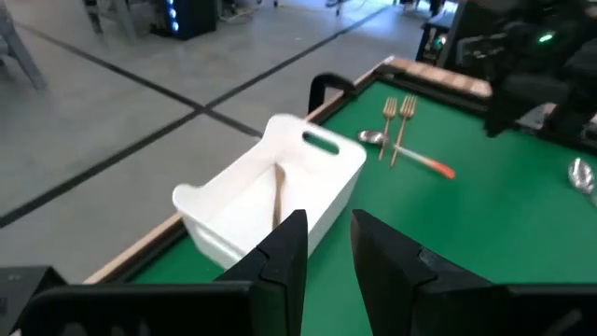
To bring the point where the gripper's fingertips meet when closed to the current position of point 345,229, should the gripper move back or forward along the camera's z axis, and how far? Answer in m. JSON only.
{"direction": "forward", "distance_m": 0.272}

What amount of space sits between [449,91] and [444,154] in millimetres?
229

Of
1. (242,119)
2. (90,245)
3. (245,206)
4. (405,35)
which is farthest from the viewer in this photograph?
(405,35)

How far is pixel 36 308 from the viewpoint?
3.6cm

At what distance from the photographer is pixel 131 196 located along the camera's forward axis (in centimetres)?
150.2

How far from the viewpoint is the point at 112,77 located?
242.4cm

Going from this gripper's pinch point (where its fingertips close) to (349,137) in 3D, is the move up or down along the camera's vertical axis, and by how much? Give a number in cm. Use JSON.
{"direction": "up", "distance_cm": 7.7}

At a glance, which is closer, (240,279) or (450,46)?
(240,279)

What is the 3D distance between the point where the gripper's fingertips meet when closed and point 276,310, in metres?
0.061

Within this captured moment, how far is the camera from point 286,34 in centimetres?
333.8

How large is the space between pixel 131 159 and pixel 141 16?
88.17 inches

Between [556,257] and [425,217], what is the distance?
157 mm

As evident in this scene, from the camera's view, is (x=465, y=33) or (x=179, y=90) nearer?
(x=465, y=33)

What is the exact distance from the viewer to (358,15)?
397.8 cm

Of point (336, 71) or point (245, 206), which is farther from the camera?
point (336, 71)

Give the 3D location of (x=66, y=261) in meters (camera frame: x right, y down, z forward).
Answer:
(-0.961, 0.371, 1.223)

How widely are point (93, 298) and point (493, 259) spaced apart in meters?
0.424

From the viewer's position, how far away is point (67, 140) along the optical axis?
181.2 cm

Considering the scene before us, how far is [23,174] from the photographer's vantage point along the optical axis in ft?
5.218

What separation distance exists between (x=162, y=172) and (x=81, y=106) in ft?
3.311

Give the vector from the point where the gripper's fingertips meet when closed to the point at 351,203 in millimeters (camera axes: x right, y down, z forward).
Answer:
(58, 26, 304)

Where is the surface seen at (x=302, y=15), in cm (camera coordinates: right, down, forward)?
(1.5, -200.1, 387.0)

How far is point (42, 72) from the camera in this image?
2.418m

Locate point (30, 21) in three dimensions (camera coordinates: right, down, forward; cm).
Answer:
(-289.8, -160.3, 320.6)

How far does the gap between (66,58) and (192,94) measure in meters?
1.367

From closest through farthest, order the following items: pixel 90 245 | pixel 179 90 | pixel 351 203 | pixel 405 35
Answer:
1. pixel 351 203
2. pixel 90 245
3. pixel 179 90
4. pixel 405 35

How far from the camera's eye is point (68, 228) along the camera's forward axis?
134.5 centimetres
